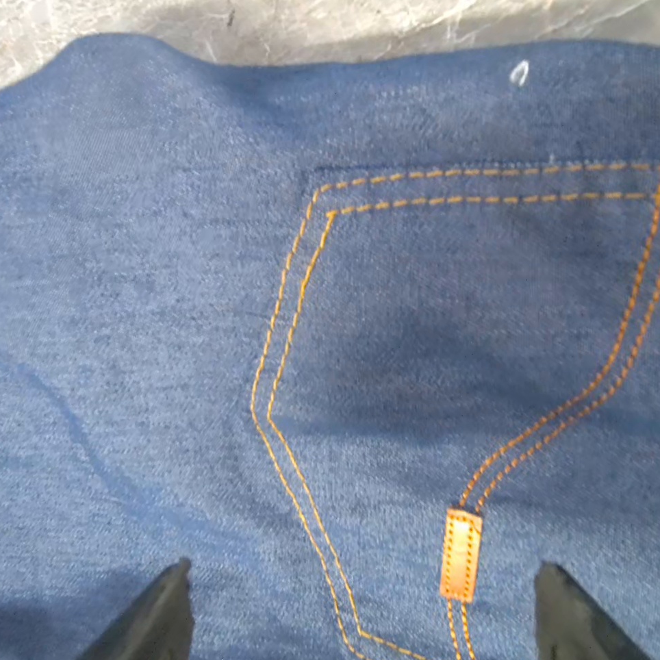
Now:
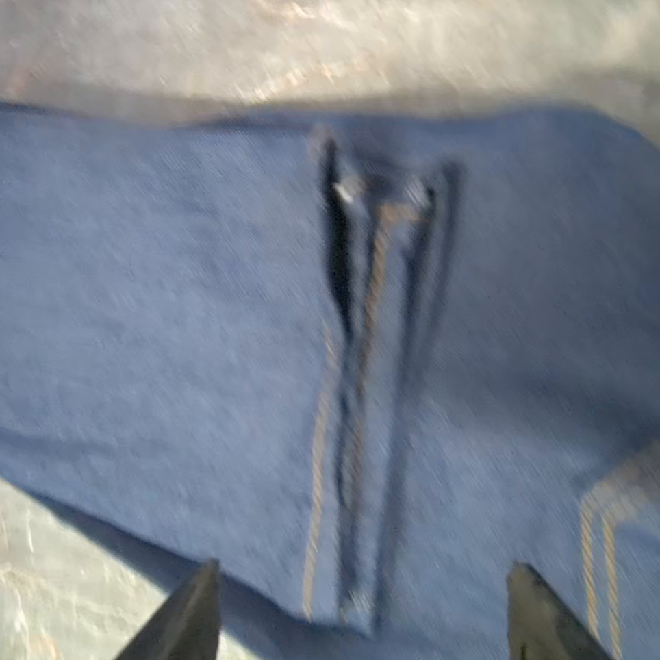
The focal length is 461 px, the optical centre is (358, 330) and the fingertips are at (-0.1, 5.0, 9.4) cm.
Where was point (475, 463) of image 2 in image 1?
[154, 404]
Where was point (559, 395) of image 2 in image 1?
[197, 313]
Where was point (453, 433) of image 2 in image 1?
[124, 381]
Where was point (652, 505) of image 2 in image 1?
[283, 387]
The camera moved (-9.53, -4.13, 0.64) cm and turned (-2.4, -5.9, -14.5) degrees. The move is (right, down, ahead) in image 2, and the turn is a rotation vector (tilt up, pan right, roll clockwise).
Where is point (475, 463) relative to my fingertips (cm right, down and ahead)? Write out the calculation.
Match in image 1: (154, 404)
Lens distortion: small
With the camera's turn undone = (154, 404) rotated by (2.4, 5.9, 14.5) degrees = (200, 337)
Disparity in x = 200 - 475 = -275 px
Pixels from centre = 200 - 358 = -158 px
Depth = (focal length · move right - pixels from centre · move ahead) / disparity = (461 · (-9.53) - (-158) · 0.64) / (-275) = (-4393.33 - (-101.12)) / (-275) = -4292.21 / (-275) = 15.6 cm
Right of the camera ≈ 4.0 cm
Down from the camera ≈ 4.2 cm
From the fingertips = (right, down, depth) - fingertips = (4.0, 4.2, 15.6) - (-0.1, 5.0, 9.4) = (4.1, -0.8, 6.2) cm
Would closing now pinch that exact spot? no
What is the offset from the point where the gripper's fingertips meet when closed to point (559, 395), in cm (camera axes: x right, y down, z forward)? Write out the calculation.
Match in image 1: (197, 313)
Lens distortion: small
With the camera's turn undone = (197, 313) rotated by (2.4, 5.9, 14.5) degrees = (259, 262)
Disparity in x = 259 - 559 = -300 px
Pixels from centre = 259 - 358 = -99 px
Depth = (focal length · move right - pixels from centre · move ahead) / disparity = (461 · (-9.53) - (-99) · 0.64) / (-300) = (-4393.33 - (-63.36)) / (-300) = -4329.97 / (-300) = 14.4 cm
Right of the camera = (x - centre x) · depth / focal length = (559 - 358) · 14.4 / 461 = 6.3 cm
Down from the camera = (y - centre y) · depth / focal length = (395 - 330) · 14.4 / 461 = 2.0 cm
From the fingertips = (right, down, depth) - fingertips = (6.3, 2.0, 14.4) - (-0.1, 5.0, 9.4) = (6.4, -3.0, 5.0) cm
Would closing now pinch that exact spot? no
